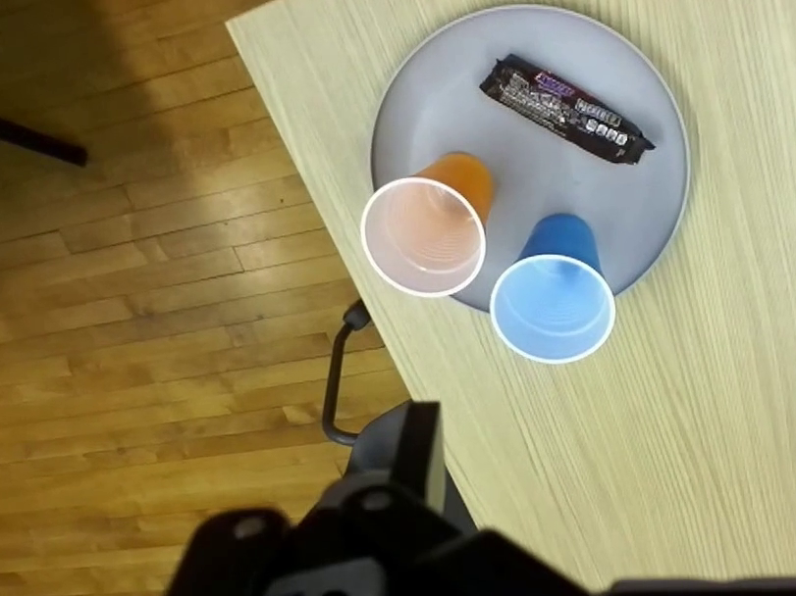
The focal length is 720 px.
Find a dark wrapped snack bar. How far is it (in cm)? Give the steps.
Pixel: (565, 107)
Edge pixels: (493, 69), (642, 153)
Apparent span = √((642 - 493)² + (153 - 69)²) = 171 px
Actual span ≈ 13.4 cm
Depth = focal length · actual span / apparent span = 720 · 13.4 / 171 = 56.4 cm
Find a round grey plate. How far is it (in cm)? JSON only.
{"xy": [637, 221], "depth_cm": 60.6}
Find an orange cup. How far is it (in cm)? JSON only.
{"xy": [423, 236], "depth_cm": 58.7}
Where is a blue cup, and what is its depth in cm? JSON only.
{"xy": [554, 309], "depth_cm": 61.6}
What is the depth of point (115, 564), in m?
2.354
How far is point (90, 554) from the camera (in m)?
2.353
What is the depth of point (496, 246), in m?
0.639
